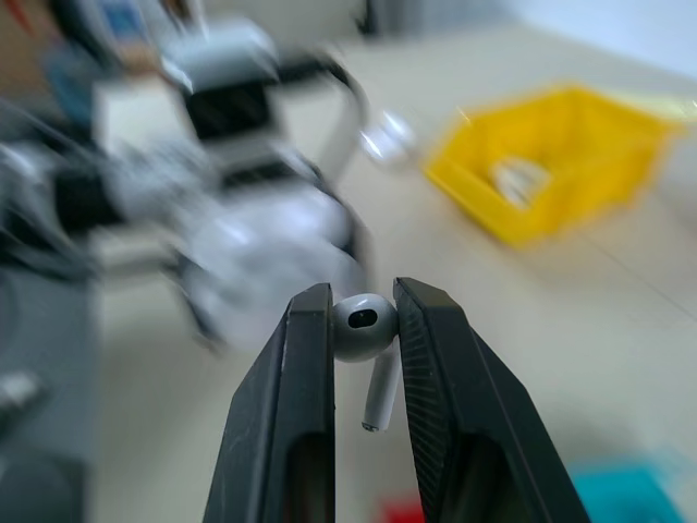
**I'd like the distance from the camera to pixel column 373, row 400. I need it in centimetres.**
Approx. 10.7 cm.

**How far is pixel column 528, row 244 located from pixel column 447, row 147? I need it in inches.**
Approx. 4.5 in.

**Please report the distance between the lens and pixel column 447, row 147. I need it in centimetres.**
Approx. 39.0 cm.

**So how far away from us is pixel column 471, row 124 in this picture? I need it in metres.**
Approx. 0.390 m.

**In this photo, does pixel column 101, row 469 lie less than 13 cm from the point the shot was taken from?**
No.

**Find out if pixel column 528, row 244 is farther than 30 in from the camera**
No.

